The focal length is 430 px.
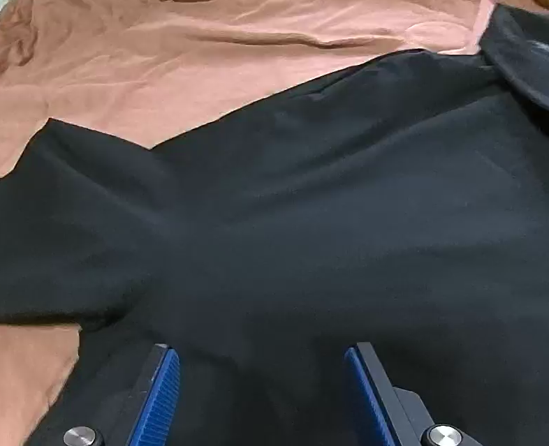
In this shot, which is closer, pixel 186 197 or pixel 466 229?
pixel 466 229

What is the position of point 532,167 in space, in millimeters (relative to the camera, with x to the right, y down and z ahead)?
(138, -31, 201)

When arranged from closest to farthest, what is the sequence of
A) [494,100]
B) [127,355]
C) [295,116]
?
[127,355]
[494,100]
[295,116]

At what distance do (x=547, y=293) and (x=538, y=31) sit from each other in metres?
0.204

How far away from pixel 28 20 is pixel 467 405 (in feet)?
2.778

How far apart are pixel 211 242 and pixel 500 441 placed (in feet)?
0.516

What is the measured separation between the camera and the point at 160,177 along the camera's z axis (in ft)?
0.882

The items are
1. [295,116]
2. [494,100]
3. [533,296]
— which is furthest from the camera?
[295,116]

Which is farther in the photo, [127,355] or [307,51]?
[307,51]

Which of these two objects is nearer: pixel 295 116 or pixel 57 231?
pixel 57 231

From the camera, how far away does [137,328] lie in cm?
19.1

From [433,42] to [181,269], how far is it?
25.7cm

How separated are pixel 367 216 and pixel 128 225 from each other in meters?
0.123

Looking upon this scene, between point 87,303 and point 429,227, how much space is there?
0.551ft

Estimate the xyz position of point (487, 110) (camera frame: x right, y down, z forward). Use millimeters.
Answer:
(125, -67, 227)

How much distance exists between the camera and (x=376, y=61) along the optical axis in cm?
27.2

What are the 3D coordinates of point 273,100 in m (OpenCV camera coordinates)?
(0.000, -0.086, 0.293)

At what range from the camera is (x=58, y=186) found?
257mm

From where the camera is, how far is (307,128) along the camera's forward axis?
0.867 ft

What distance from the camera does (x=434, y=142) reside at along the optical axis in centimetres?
22.7

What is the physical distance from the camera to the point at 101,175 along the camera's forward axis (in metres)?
0.254

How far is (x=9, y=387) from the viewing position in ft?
0.675

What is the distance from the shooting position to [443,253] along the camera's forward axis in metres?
0.184
